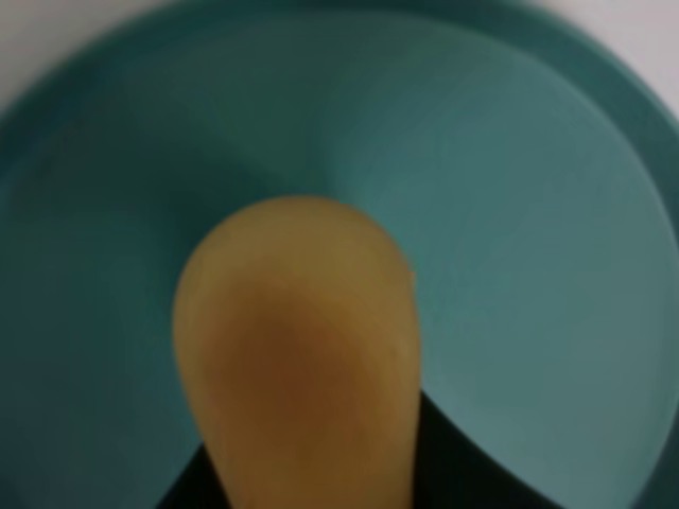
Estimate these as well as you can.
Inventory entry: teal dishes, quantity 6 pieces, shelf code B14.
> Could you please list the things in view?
A smooth yellow-orange object, a round teal plate or dish, a pale surface and some dark parts at the bottom edge are in view.
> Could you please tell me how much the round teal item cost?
Sorry, the photo can't show its price.
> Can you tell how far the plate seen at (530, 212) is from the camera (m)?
0.180 m
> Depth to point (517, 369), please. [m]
0.188 m
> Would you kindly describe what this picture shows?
It is a dim, blurry close-up of a rounded yellow-orange object in front of a round teal plate or dish resting on a pale surface.
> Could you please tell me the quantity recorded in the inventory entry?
The recorded quantity is 6 pieces.
